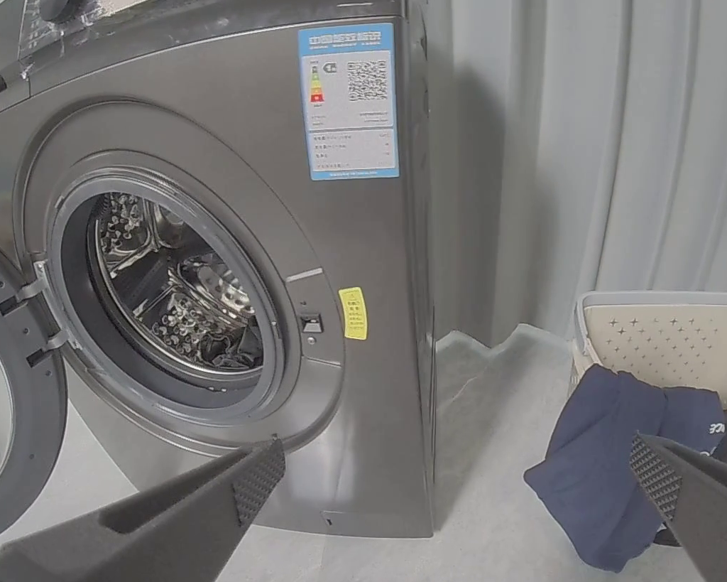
The camera depth at the spot at pixel (663, 314) is 0.505m.
The camera depth at the spot at pixel (725, 170) is 0.601m.
The camera depth at the spot at pixel (141, 358) is 0.516m.
